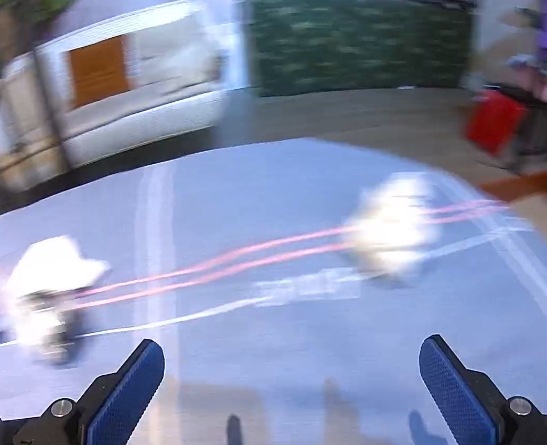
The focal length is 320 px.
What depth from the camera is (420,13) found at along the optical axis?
1.924 meters

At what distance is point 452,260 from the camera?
24.4 cm

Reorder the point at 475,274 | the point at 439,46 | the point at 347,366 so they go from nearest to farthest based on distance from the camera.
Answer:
1. the point at 347,366
2. the point at 475,274
3. the point at 439,46

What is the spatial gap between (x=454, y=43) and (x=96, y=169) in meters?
2.748

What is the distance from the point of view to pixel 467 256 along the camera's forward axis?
24.5 centimetres

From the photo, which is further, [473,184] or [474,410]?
[473,184]

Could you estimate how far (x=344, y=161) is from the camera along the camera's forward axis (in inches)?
14.71

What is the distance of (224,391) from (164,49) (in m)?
1.696

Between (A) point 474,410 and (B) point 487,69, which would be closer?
(A) point 474,410

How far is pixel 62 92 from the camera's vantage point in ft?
4.606

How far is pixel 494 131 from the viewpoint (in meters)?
1.344

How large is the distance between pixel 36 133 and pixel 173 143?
2.388 ft

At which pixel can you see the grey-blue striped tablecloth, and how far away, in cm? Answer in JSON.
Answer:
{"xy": [291, 306], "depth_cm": 23.0}

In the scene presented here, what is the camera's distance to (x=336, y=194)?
0.324 meters

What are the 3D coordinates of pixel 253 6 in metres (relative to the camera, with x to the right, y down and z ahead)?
(-0.148, -1.405, 1.745)

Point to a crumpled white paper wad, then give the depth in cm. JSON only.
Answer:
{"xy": [388, 225], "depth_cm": 21.9}

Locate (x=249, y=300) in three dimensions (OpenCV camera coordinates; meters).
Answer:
(-0.018, 0.058, 0.236)

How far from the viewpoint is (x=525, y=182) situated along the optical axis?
1.265m

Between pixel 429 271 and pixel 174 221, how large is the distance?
24.3cm
